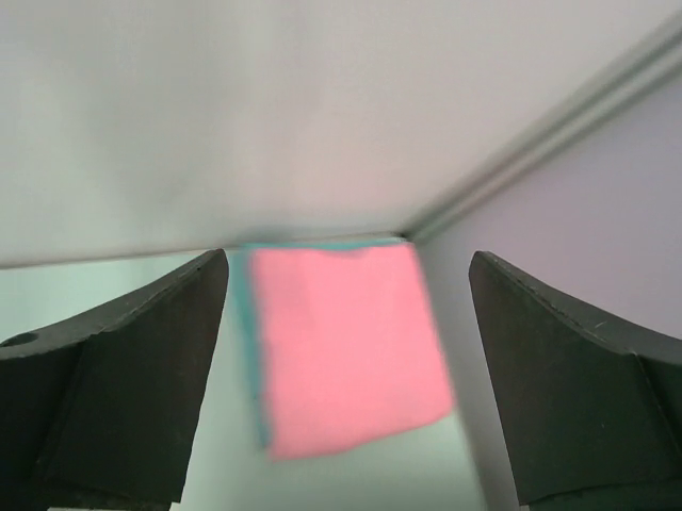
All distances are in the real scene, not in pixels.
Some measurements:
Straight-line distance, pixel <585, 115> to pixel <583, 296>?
~162 millimeters
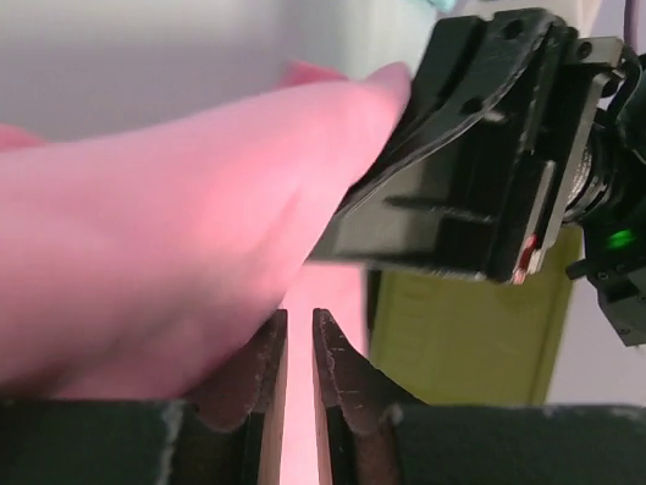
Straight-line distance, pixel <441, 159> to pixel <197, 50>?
~94 millimeters
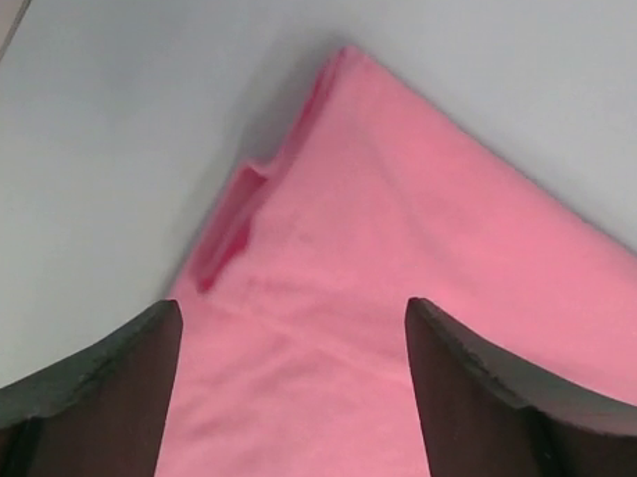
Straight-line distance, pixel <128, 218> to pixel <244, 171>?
~48 millimeters
